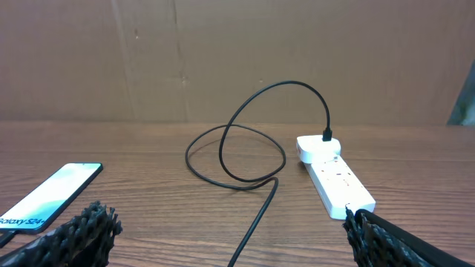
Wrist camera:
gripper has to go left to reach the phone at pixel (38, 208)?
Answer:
Yes
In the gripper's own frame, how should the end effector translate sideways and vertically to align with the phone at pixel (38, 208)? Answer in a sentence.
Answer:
In gripper coordinates, pointing the fingers straight at the phone at pixel (38, 208) calls for a shift of 0.29 m left and 0.18 m down.
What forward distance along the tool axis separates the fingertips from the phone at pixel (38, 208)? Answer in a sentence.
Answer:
The along-axis distance from the fingertips to the phone at pixel (38, 208) works out to 0.20 m.
